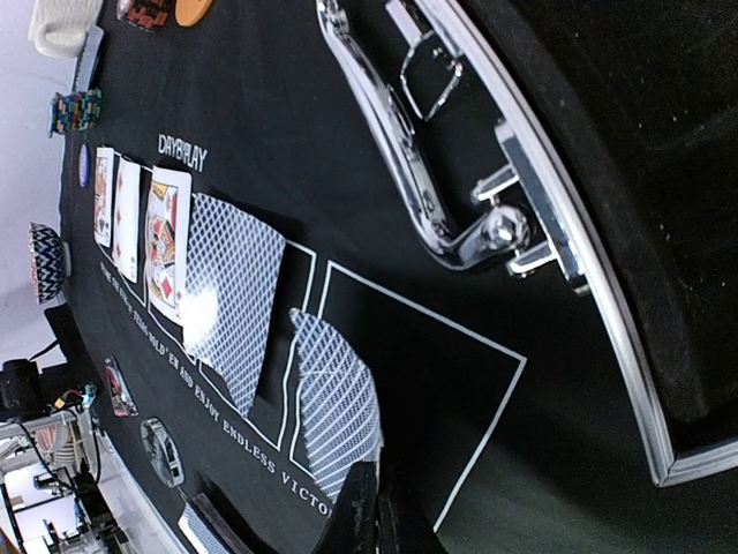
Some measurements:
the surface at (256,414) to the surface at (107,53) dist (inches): 15
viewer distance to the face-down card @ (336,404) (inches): 5
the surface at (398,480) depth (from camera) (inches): 3
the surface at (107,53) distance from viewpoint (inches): 11
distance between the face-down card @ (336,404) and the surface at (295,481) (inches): 3
